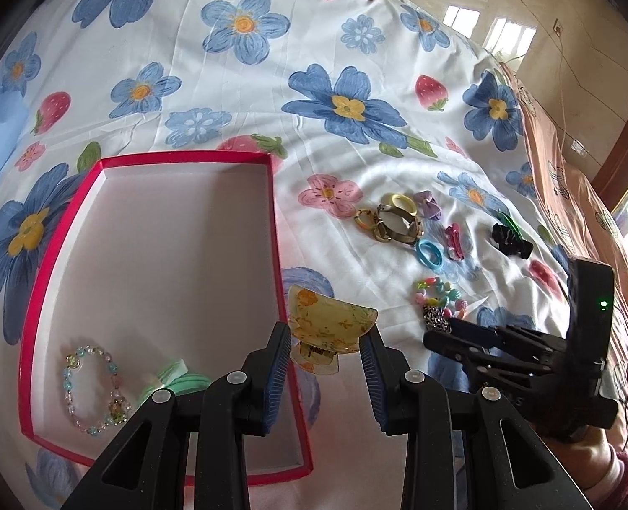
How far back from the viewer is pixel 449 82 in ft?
1.786

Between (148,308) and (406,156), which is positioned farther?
(406,156)

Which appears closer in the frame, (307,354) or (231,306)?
(307,354)

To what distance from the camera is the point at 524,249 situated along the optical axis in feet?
1.026

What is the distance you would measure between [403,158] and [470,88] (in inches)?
18.93

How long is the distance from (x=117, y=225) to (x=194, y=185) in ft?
0.306

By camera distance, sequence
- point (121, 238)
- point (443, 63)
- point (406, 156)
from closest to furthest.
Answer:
1. point (121, 238)
2. point (406, 156)
3. point (443, 63)

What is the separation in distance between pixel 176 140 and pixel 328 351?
15.35 inches

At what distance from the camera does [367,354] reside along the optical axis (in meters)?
0.098

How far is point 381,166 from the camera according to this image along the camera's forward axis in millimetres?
377

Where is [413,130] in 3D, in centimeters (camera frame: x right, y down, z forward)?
(22.9, -29.3, 52.4)

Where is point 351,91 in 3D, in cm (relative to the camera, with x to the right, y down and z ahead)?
(8.3, -38.5, 51.3)

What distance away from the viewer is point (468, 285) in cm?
26.7

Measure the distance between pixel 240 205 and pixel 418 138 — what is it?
467mm

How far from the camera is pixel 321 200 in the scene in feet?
1.024

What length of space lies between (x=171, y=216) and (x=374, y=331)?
0.697ft

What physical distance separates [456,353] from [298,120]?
42.6 centimetres

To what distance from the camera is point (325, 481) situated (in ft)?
0.383

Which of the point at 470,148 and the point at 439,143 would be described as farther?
the point at 470,148

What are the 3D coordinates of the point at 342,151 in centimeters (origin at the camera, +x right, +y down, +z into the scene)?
(4.3, -16.2, 38.1)

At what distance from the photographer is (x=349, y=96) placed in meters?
0.515

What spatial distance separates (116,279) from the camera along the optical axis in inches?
6.69

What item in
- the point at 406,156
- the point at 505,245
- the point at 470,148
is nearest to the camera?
the point at 505,245
